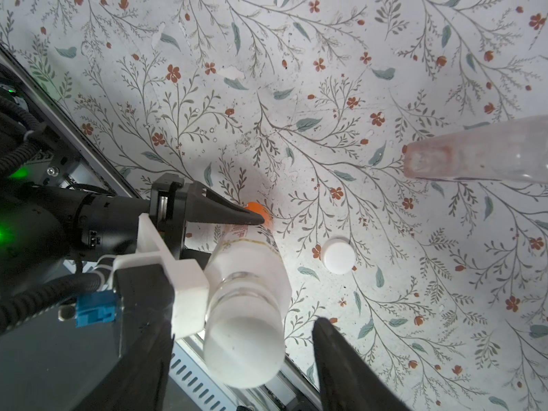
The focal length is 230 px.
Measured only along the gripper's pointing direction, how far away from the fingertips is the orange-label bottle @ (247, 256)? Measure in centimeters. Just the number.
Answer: 5.2
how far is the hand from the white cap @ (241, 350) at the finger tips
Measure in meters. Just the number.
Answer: 0.016
